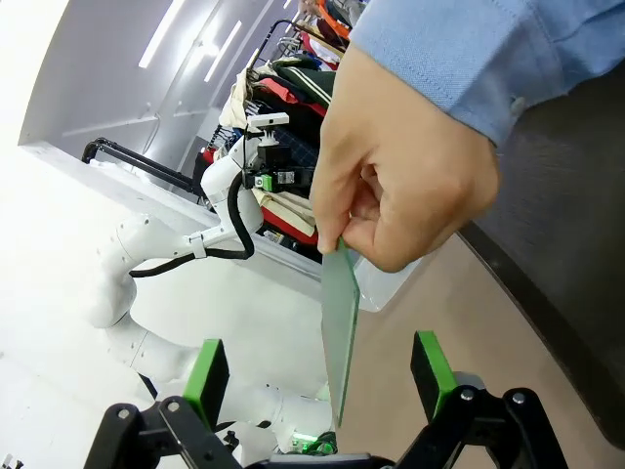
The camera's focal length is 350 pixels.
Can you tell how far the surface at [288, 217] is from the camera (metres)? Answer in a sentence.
The camera is 1.92 m from the surface at [288, 217].
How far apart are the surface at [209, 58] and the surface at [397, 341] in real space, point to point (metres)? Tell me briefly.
Just about 4.97 m.
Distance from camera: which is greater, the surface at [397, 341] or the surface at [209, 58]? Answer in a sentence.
It's the surface at [209, 58].
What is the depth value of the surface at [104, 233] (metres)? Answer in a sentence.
The camera is 1.73 m from the surface at [104, 233].
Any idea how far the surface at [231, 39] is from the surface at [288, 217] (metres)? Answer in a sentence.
I'd say 4.32 m.
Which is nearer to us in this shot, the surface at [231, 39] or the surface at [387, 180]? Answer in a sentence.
Pretty sure it's the surface at [387, 180].
